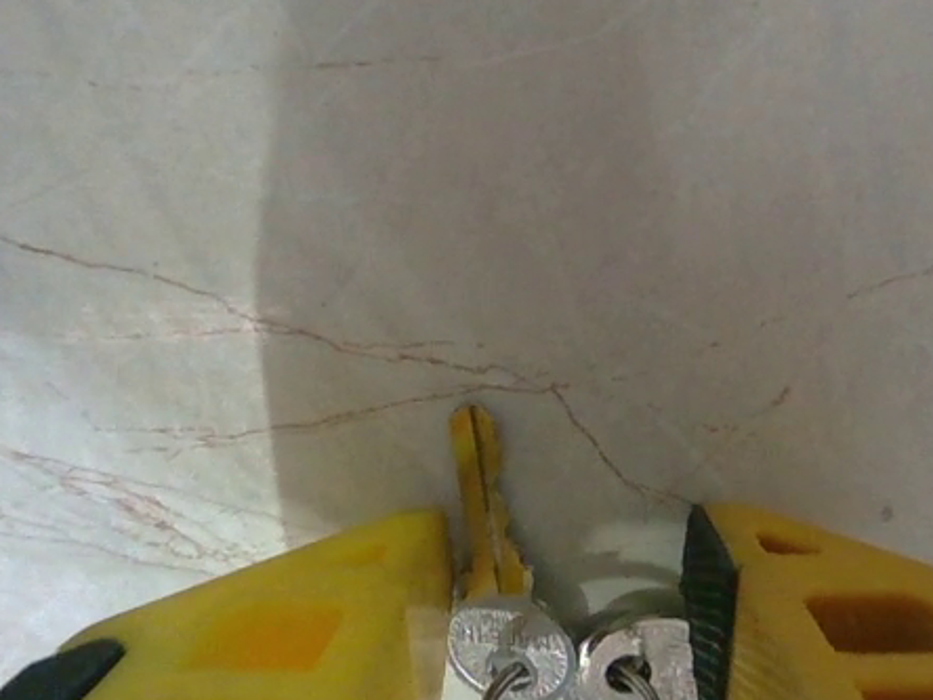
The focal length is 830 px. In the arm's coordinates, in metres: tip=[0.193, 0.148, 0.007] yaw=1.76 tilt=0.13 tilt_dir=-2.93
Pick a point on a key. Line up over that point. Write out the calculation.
Key: pixel (503, 627)
Spot straight below the gripper: (568, 552)
Gap right in the picture: about -0.008 m
Gap up in the picture: about -0.009 m
Picture right, in the arm's axes = (cos(yaw), sin(yaw)) = (cos(1.76), sin(1.76)) = (-0.188, 0.982)
Picture up, in the arm's axes = (-sin(yaw), cos(yaw)) = (-0.982, -0.188)
Move = gap right * picture right + gap up * picture up = -0.008 * (-0.188, 0.982) + (-0.009) * (-0.982, -0.188) = (0.010, -0.006) m
Target = tip + move = (0.193, 0.148) + (0.010, -0.006) = (0.203, 0.142) m
Distance to move = sqrt(0.010^2 + (-0.006)^2) = 0.012 m
Lined up already (within 0.02 m)? 0.012 < 0.02, so yes
